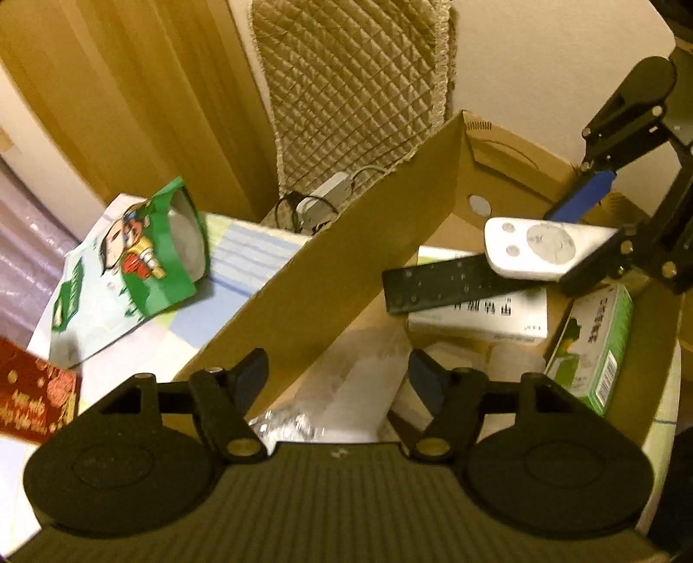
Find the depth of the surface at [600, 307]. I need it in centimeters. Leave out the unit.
18.7

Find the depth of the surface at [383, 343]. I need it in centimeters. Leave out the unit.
25.9

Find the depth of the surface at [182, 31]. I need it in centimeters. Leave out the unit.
44.3

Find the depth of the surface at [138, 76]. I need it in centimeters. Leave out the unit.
40.9

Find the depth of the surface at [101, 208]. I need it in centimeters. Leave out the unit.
46.7

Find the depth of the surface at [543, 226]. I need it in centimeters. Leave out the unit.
15.4

